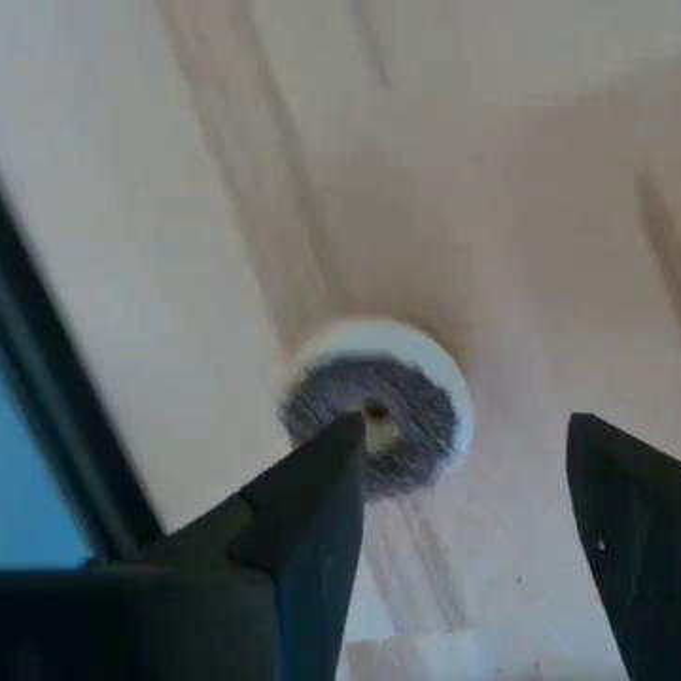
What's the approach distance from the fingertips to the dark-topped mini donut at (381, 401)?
1.4 in
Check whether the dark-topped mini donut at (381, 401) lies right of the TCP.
No
